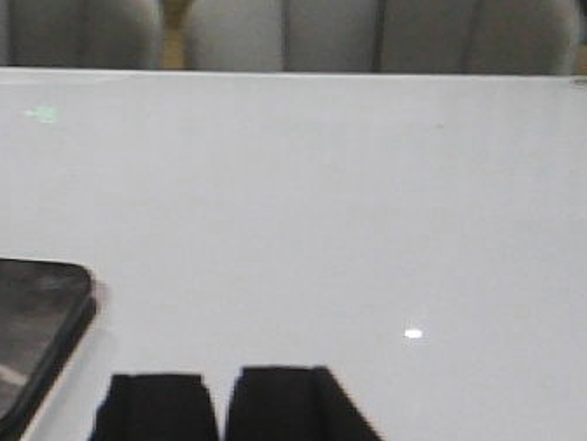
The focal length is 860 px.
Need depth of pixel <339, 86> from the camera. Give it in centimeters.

It's about 86.8 centimeters away.

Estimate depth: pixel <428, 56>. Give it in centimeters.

Close to 116.2 centimeters.

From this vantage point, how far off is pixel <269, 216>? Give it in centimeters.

The depth is 63.2 centimeters.

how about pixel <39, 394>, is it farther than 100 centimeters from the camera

No

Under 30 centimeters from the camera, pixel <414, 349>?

No

